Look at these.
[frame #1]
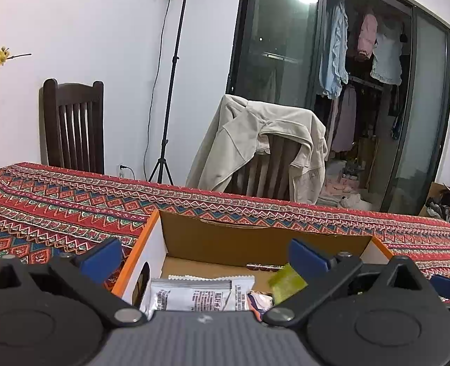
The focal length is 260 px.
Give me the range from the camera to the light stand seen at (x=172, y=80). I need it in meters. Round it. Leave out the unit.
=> 1.60
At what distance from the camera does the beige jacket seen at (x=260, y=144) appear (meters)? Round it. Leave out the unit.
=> 1.12
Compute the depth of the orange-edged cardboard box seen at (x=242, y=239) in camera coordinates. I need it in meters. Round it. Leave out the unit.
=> 0.34
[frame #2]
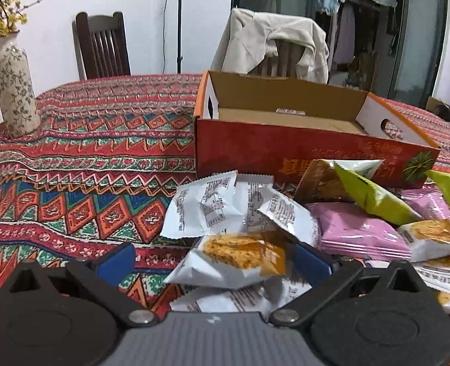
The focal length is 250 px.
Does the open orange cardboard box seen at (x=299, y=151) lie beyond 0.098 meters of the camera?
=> Yes.
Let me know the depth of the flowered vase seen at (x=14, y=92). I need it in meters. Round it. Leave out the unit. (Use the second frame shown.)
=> 0.28
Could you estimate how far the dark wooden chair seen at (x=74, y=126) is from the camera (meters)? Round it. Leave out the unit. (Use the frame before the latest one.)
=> 0.80
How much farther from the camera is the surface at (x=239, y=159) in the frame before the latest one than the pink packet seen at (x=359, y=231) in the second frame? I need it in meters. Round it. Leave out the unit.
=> 0.95
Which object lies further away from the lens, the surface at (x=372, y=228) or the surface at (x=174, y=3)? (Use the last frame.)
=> surface at (x=174, y=3)
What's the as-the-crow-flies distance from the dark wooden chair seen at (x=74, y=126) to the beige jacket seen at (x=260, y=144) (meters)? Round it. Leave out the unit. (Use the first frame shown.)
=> 0.75
